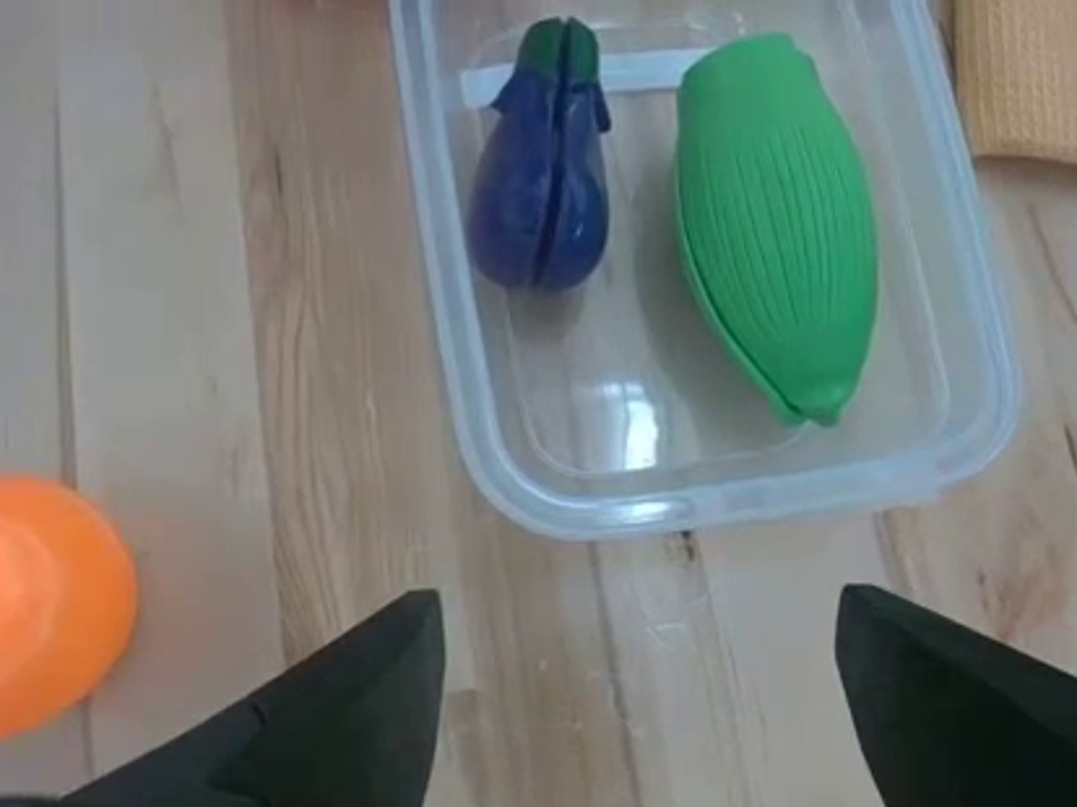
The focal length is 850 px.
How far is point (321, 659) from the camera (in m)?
0.08
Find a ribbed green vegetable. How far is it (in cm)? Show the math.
Position in the image: (776, 222)
Endpoints: (686, 254), (871, 213)
Size in pixels = √((871 - 686)² + (254 - 213)²) = 189 px
Physical size ≈ 4.3 cm
Distance from the camera = focal length × physical size / size in pixels = 850 × 4.3 / 189 = 19.3 cm
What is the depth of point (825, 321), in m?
0.19
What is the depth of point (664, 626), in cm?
21.3
